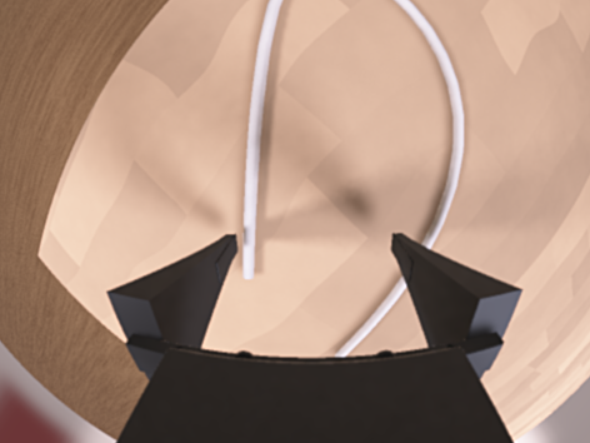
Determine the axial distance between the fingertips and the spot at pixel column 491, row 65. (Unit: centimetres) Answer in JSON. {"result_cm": 2.1}
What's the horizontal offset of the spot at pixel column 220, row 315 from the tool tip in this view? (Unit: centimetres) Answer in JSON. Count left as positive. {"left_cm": 6.7}
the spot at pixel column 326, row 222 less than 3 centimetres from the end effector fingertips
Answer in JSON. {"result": true}
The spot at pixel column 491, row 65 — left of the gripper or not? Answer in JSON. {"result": false}
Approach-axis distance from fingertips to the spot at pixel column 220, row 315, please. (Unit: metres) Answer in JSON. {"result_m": 0.011}
